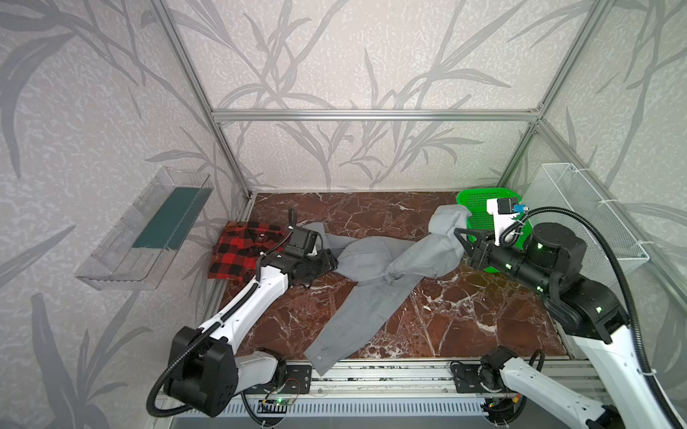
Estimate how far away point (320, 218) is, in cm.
115.4
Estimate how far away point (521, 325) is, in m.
0.862
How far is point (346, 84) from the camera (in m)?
0.909
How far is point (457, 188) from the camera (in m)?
1.271
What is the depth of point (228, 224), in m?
1.082
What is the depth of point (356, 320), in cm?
87.1
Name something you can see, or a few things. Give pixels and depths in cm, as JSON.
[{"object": "aluminium frame horizontal bar", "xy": [216, 114], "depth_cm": 96.4}]
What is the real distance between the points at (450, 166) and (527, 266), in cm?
80.2
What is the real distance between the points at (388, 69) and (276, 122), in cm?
45.4
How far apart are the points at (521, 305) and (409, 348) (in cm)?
42.4
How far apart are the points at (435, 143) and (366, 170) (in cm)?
31.7
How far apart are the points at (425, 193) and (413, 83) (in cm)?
51.2
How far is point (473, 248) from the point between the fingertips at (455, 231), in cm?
6.0
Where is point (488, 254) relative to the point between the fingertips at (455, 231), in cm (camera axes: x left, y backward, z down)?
-3.3, 8.8, 3.9
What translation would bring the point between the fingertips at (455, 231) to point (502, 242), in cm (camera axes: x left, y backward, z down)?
-4.9, 10.8, 1.6
